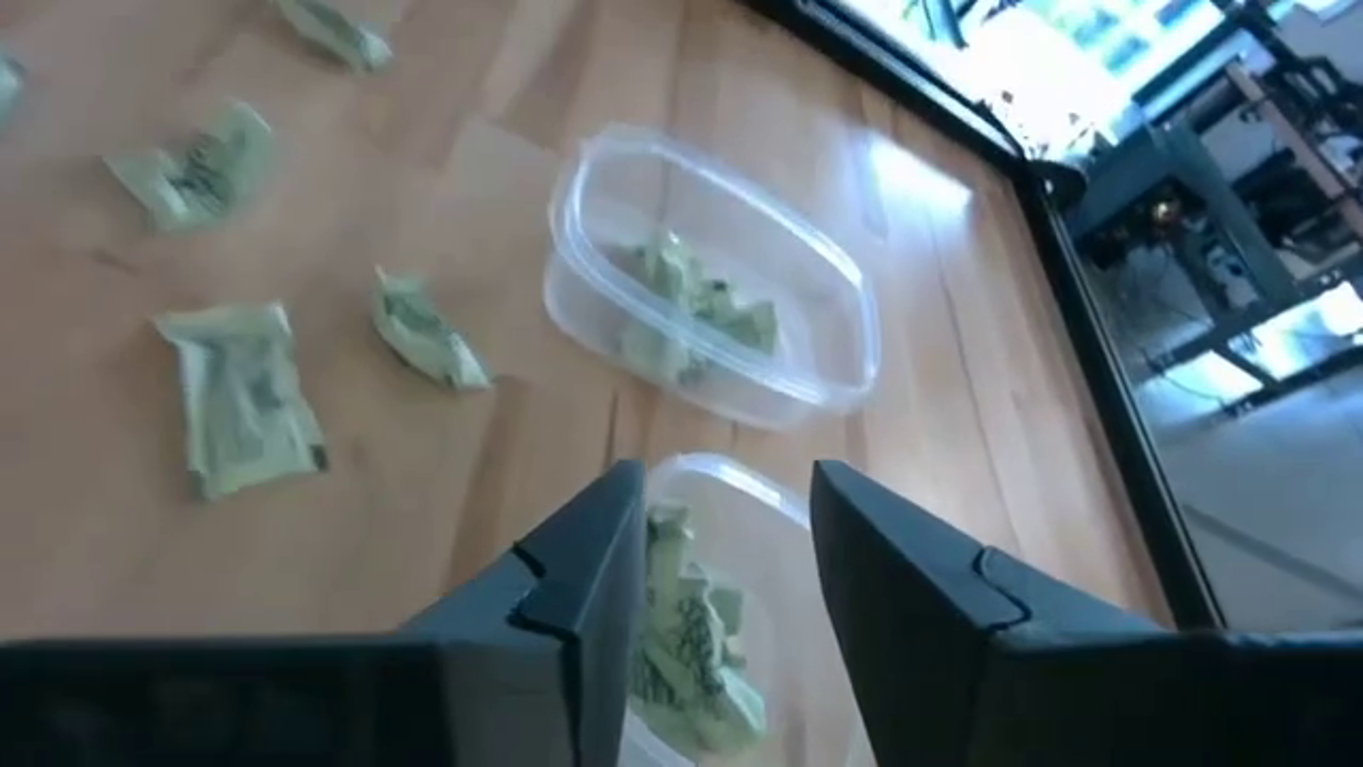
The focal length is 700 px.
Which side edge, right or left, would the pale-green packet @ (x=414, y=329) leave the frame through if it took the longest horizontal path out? right
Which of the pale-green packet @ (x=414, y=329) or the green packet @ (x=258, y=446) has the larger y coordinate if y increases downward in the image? the green packet
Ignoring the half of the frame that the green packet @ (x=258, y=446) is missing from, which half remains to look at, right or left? left
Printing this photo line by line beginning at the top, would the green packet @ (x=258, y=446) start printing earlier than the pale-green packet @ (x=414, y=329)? no
